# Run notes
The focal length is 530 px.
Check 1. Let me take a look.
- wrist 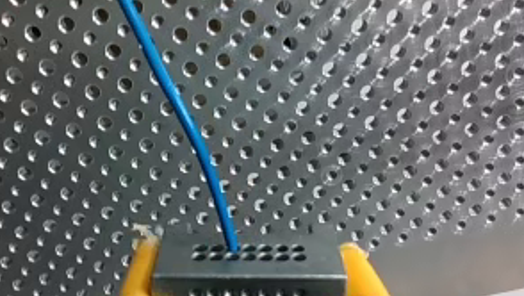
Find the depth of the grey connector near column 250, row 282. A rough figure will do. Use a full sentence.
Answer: Along the camera's viewing axis, the grey connector near column 250, row 282 is 11 cm out.
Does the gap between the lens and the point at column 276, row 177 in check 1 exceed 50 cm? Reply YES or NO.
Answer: NO
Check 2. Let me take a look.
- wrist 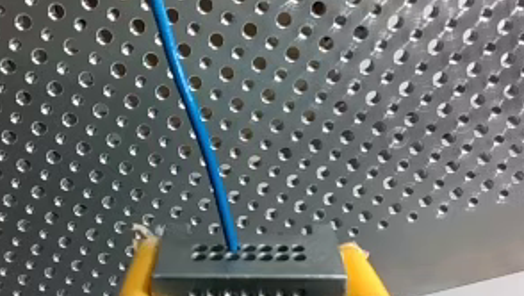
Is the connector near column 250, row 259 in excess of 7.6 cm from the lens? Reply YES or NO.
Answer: YES
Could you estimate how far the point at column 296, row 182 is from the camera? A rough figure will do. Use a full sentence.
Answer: The image puts the point at column 296, row 182 at a depth of 35 cm.
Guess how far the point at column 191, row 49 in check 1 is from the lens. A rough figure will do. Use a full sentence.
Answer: The camera's distance to the point at column 191, row 49 in check 1 comes out to 31 cm.
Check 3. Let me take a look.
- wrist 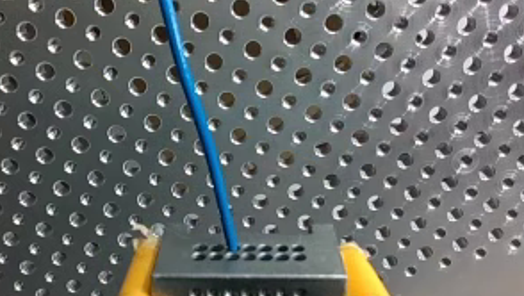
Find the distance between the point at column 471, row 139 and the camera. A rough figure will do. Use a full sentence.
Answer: The point at column 471, row 139 appears at a camera distance of 29 cm.
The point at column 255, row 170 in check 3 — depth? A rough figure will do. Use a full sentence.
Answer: The camera sees the point at column 255, row 170 in check 3 at a depth of 29 cm.
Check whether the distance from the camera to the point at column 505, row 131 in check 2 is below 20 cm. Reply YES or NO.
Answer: NO
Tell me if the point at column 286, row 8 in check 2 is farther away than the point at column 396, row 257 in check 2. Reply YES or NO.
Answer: NO
